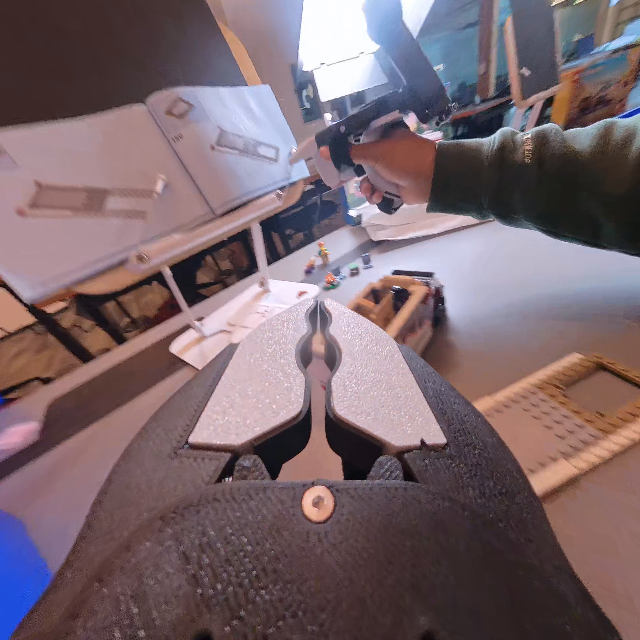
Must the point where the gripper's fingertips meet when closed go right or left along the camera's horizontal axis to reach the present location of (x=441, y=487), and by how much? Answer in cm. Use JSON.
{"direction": "right", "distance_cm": 2.6}

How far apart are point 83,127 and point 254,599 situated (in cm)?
37.8

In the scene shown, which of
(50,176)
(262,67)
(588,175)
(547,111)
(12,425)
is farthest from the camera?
(262,67)

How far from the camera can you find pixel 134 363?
431mm

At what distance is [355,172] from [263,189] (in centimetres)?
12.0

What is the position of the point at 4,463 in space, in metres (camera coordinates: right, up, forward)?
(-0.380, -0.173, 0.324)

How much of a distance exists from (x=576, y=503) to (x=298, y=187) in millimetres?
430

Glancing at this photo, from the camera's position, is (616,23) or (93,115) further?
(616,23)

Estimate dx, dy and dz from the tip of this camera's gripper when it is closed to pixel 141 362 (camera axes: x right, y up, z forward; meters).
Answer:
(-0.287, -0.077, 0.287)

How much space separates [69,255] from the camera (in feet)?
0.80

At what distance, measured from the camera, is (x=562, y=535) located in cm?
14.7

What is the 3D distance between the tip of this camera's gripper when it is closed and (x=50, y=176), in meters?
0.28

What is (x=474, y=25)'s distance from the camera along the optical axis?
3.88m

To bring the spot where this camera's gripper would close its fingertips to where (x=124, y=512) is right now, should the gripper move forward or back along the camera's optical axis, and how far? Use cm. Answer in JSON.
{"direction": "back", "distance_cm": 9.3}

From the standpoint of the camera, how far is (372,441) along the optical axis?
0.07 m

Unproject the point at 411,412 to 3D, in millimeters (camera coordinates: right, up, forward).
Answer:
(25, -25, 72)

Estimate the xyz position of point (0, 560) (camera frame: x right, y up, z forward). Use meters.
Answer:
(-0.216, -0.162, 0.182)

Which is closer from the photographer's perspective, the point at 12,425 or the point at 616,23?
the point at 12,425

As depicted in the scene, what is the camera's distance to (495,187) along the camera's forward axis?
0.25 m

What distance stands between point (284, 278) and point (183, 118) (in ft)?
0.97

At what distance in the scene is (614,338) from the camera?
232mm

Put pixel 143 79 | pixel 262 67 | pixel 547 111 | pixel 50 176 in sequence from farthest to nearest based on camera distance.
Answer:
1. pixel 262 67
2. pixel 547 111
3. pixel 143 79
4. pixel 50 176

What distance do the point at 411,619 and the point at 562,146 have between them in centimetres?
32.4

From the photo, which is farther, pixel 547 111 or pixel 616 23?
pixel 616 23

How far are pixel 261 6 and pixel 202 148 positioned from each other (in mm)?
4761

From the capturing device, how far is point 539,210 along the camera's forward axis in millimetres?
245

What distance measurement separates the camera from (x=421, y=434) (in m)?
0.07
